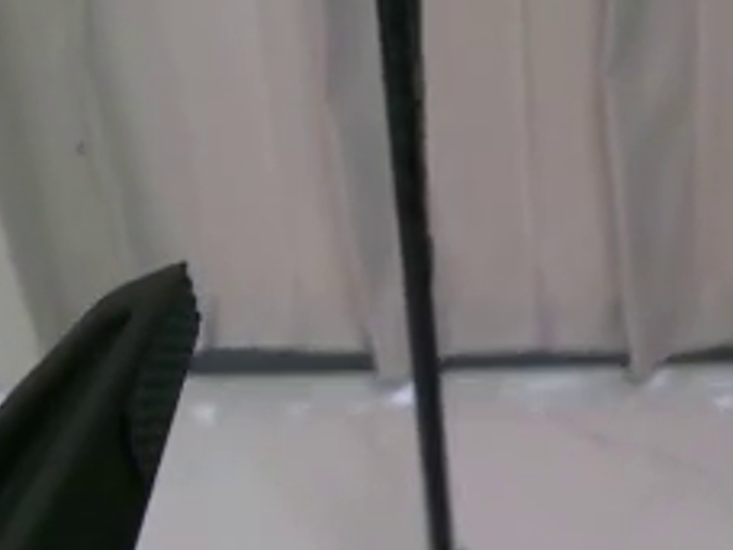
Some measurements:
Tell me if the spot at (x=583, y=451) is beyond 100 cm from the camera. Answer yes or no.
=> yes
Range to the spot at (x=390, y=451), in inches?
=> 60.2 in, roughly.
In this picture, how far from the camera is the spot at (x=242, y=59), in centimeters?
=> The spot at (x=242, y=59) sits about 155.3 cm away.
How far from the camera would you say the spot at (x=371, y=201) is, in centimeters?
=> Around 158.7 cm.
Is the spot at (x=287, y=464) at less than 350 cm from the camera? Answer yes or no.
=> yes
